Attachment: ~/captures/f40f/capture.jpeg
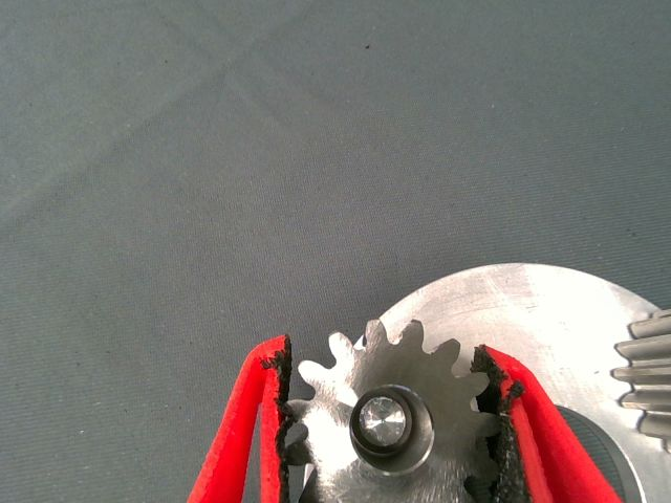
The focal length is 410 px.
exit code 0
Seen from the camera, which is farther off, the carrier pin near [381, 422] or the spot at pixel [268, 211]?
The more distant is the spot at pixel [268, 211].
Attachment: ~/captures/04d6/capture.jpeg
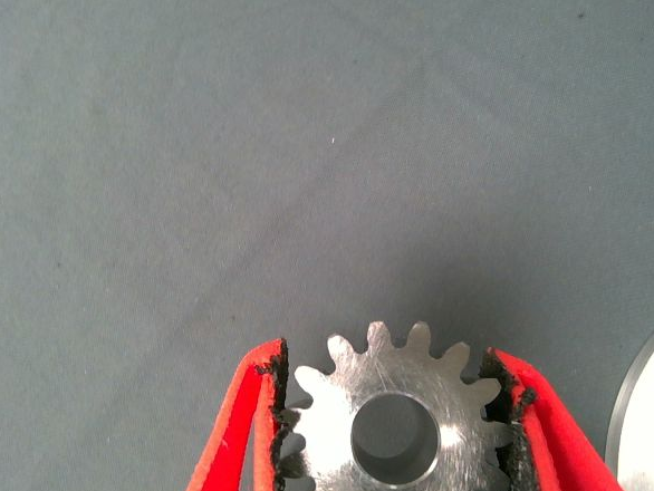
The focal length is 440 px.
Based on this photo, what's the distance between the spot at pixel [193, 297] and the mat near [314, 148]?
approx 6.6 cm
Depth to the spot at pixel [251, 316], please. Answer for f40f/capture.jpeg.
Maybe 13.1 cm.
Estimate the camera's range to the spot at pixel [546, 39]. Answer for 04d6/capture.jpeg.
Close to 15.1 cm.
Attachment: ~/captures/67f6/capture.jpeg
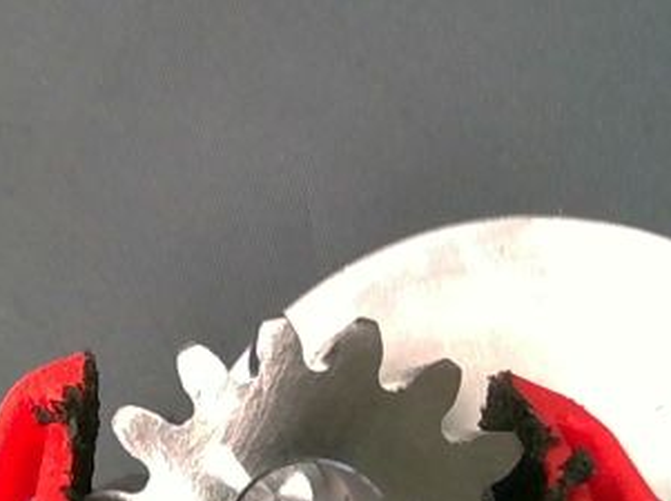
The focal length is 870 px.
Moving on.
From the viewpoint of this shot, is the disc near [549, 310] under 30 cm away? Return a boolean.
True
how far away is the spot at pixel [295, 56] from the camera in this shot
Estimated at 17.1 cm.
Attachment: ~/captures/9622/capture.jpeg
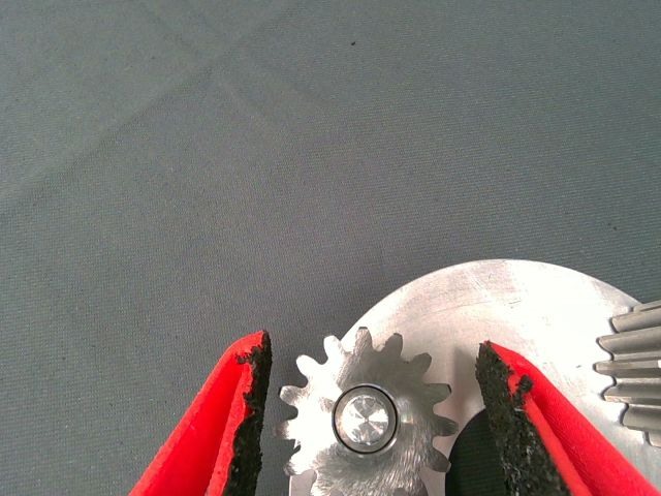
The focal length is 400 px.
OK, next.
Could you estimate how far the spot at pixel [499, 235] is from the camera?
Roughly 13.8 cm.
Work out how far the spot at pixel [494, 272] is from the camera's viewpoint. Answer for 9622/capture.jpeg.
Maybe 12.6 cm.
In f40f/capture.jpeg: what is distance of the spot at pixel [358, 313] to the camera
About 13.2 cm.
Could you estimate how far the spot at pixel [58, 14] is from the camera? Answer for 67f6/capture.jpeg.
About 16.7 cm.
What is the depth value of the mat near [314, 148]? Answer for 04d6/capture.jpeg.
It's about 15.3 cm away.
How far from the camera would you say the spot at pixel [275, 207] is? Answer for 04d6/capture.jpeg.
15.0 cm or so.
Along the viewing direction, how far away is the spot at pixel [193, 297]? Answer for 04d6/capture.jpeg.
I'd say 14.7 cm.
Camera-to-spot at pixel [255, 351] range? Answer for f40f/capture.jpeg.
Around 8.7 cm.
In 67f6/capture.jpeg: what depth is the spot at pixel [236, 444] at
Roughly 7.9 cm from the viewpoint.
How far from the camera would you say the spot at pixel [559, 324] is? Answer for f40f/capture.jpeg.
12.3 cm.
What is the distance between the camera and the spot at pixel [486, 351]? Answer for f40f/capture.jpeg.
The spot at pixel [486, 351] sits about 9.1 cm away.
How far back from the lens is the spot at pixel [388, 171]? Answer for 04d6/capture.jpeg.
It's roughly 14.8 cm from the lens.
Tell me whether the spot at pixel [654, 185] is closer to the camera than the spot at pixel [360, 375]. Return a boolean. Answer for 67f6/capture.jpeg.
False
